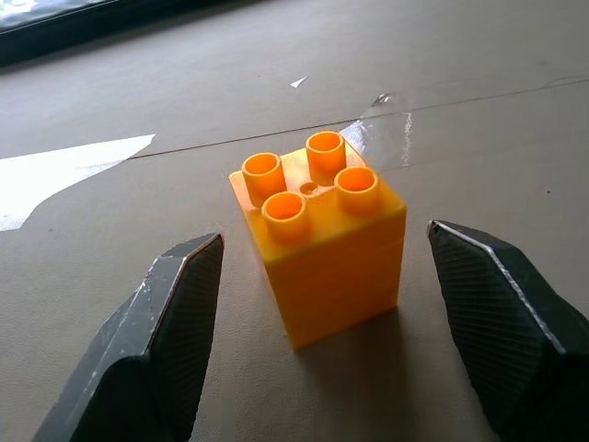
In terms of distance to the camera, which is greater: the yellow cube @ (x=317, y=236) or the surface at (x=350, y=83)?

the surface at (x=350, y=83)

In terms of distance to the camera, which is greater: the surface at (x=224, y=97) or the surface at (x=108, y=336)?

the surface at (x=224, y=97)

In terms of distance to the camera, which is greater: the surface at (x=544, y=341) or the surface at (x=319, y=279)?

the surface at (x=319, y=279)

In terms of distance to the camera, which is greater: the surface at (x=35, y=345) or the surface at (x=458, y=264)?

the surface at (x=35, y=345)

